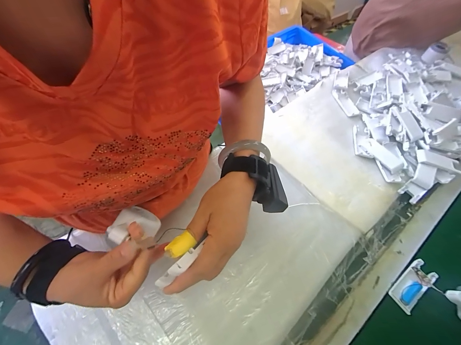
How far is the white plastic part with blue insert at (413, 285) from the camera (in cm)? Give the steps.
Opposite edges: (435, 272), (403, 310)
Actual span ≈ 9.4 cm
Span in the image = √((435 − 403)² + (310 − 272)²) = 50 px
Focal length ≈ 210 px
Distance from the camera = focal length × actual span ÷ span in the image = 210 × 9.4 ÷ 50 = 39.5 cm
